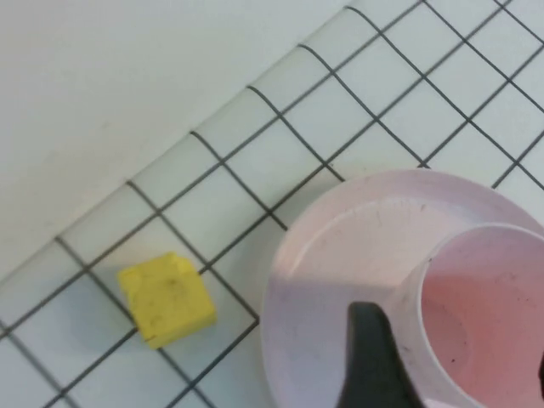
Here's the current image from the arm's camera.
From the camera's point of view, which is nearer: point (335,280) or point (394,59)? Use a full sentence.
Measured from the camera, the closer of point (335,280) and point (394,59) is point (335,280).
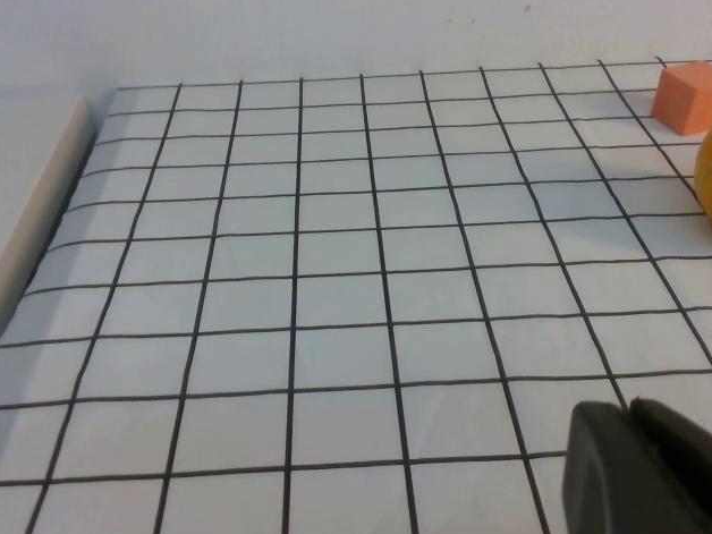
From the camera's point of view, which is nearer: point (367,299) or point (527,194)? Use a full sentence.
Measured from the camera, the closer of point (367,299) and point (527,194) is point (367,299).
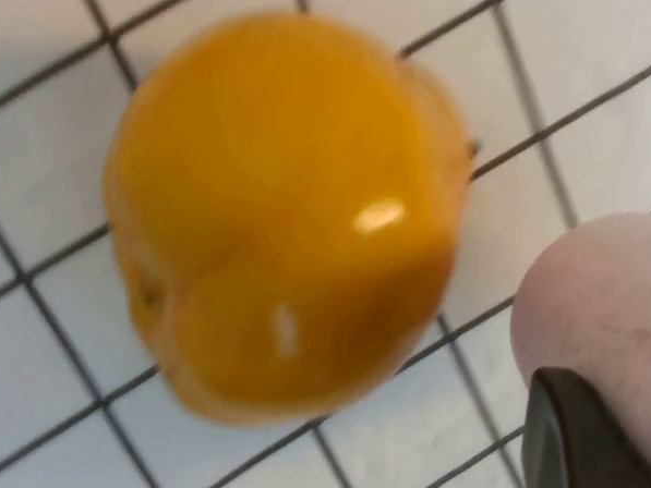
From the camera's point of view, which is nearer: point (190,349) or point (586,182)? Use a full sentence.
Measured from the camera, the closer of point (190,349) and point (586,182) is point (190,349).
